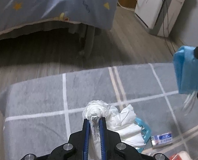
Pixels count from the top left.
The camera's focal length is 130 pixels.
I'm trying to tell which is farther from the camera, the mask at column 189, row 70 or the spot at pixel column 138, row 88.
the spot at pixel column 138, row 88

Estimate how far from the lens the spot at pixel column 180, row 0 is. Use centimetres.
70.0 cm

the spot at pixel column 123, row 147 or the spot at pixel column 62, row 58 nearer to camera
the spot at pixel column 123, row 147

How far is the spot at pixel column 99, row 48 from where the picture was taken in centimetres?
74.1 cm

